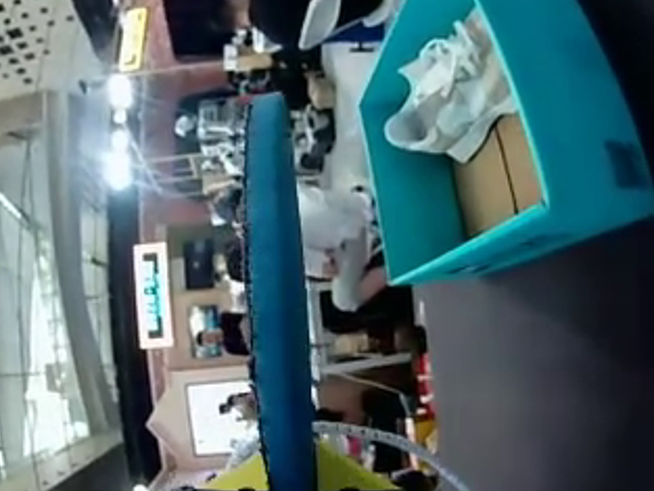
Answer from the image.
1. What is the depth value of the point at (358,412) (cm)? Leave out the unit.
256.9
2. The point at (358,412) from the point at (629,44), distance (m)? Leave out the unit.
2.574
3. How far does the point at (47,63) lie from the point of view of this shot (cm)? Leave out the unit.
505.3
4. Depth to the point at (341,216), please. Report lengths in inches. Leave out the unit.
96.9
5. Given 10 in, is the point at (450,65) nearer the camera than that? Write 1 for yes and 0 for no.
0
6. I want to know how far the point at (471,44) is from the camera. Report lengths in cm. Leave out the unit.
42.6
